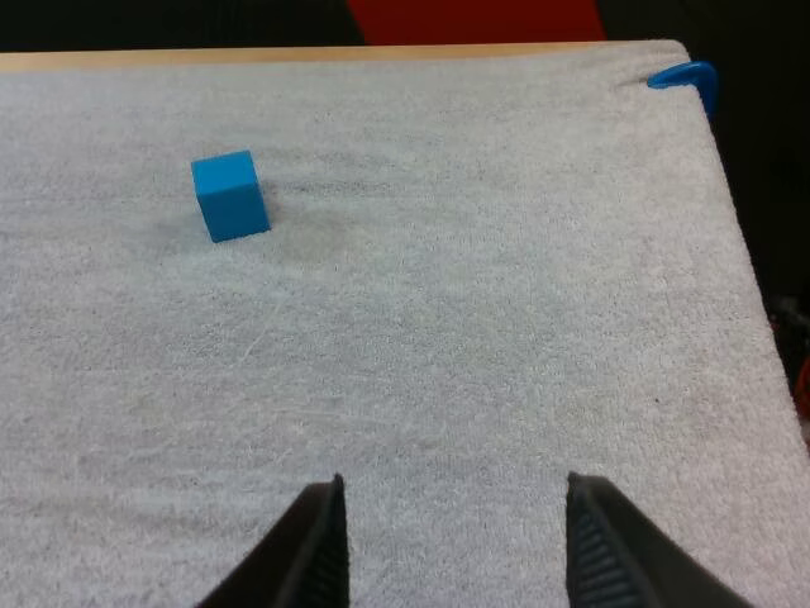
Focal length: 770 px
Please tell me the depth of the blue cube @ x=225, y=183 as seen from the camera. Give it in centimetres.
Approximately 49.5cm.
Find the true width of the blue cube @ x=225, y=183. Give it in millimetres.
Just about 38mm.
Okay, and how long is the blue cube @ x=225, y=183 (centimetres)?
Roughly 5.5cm.
